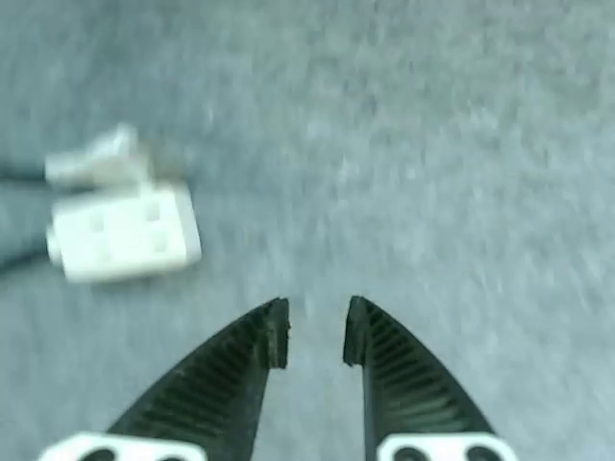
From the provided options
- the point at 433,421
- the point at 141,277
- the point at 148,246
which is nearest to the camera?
the point at 433,421

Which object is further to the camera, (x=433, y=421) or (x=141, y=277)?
(x=141, y=277)

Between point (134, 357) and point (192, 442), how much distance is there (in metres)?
0.122

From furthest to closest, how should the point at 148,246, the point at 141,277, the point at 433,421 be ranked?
the point at 141,277
the point at 148,246
the point at 433,421

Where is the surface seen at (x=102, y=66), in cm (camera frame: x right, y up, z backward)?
(-8.4, 6.4, -16.8)

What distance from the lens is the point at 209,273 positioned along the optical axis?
17.7 cm

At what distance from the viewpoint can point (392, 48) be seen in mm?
163

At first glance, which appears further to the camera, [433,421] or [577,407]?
[577,407]

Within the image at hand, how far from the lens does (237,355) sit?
100 millimetres

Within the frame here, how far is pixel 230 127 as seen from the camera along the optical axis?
0.169m

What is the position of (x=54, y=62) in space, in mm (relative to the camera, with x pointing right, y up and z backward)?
(-103, 66, -169)

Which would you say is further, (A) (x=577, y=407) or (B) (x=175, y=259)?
(A) (x=577, y=407)

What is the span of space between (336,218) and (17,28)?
0.477ft

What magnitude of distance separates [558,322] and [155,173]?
0.171 meters

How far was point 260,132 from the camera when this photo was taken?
0.169 meters

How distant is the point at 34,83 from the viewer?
0.558 ft

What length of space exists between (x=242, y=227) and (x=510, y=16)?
0.128 metres

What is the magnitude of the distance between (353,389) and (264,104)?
0.121 meters

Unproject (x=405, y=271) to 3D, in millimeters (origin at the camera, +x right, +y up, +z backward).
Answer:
(35, -16, -174)

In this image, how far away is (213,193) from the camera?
6.79 inches

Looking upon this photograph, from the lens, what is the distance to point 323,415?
18.3 centimetres

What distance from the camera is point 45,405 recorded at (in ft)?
0.617

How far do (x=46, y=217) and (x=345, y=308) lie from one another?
0.416ft
